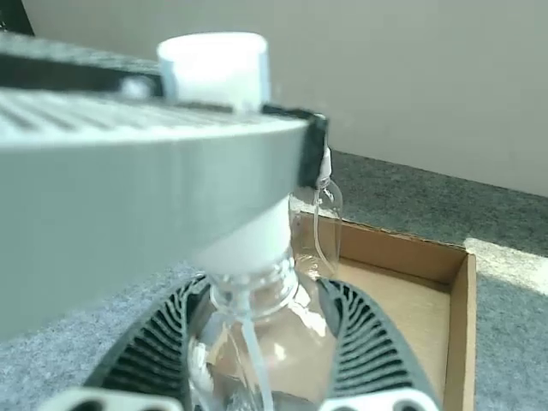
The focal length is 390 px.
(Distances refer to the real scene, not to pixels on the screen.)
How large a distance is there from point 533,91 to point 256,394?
0.394m

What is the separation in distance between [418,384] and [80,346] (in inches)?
11.32

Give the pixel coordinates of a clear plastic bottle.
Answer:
[258, 351]

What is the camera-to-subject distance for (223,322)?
101 mm

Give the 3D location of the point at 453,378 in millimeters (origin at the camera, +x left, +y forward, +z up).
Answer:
(-107, 244, -108)

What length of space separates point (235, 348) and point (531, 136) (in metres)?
0.404

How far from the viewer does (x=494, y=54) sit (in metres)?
0.362

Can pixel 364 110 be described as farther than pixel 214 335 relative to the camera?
Yes

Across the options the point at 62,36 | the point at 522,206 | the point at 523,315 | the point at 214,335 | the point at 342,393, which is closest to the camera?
the point at 342,393

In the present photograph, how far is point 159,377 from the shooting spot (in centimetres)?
8.1

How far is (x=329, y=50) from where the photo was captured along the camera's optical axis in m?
0.431

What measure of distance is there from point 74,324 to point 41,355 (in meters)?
0.031

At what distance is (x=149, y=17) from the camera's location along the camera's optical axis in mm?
513

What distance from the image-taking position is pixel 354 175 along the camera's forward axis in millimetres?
456

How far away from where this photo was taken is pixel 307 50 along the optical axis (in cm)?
44.3

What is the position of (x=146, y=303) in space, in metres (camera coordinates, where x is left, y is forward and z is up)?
(0.113, 0.319, -0.080)

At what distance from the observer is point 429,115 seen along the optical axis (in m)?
0.423

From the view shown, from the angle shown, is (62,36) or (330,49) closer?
(330,49)
